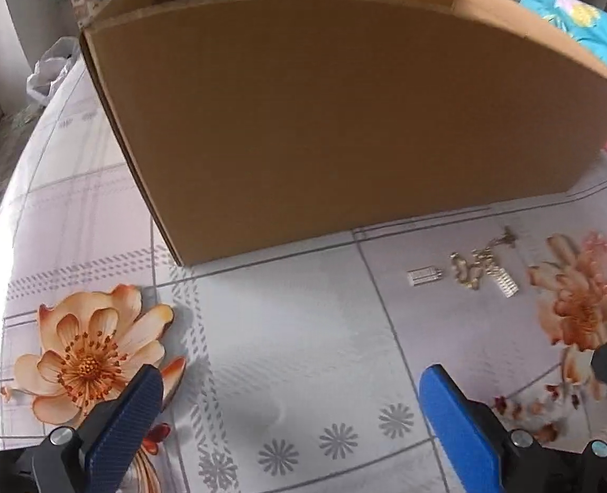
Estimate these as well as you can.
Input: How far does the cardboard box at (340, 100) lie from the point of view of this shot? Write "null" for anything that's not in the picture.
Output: The cardboard box at (340, 100) sits about 3.6 in away.
